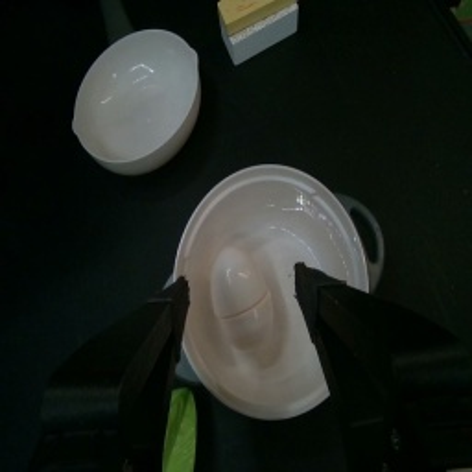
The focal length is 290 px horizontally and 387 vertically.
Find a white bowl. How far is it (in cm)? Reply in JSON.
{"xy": [137, 102], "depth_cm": 28.0}
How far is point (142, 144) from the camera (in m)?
0.27
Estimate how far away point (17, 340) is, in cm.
24.2
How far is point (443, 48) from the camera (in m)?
0.26
